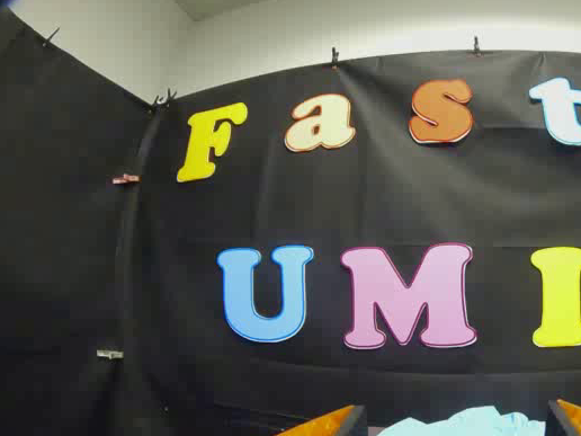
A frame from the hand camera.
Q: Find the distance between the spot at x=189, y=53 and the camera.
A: ~1879 millimetres.
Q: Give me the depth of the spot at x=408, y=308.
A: ~876 millimetres.
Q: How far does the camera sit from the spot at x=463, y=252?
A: ~849 millimetres.
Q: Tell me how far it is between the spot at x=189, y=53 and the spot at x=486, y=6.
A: ~1542 millimetres.
